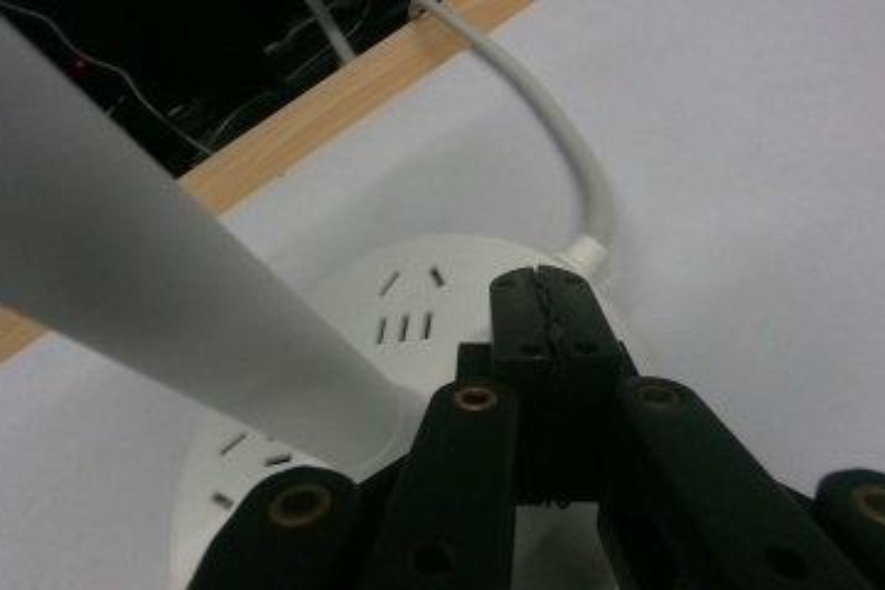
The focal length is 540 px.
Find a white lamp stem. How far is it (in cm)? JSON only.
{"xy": [148, 296], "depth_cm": 6.3}
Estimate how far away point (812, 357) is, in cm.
12.7
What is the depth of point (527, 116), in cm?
21.0
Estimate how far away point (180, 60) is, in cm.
147.3
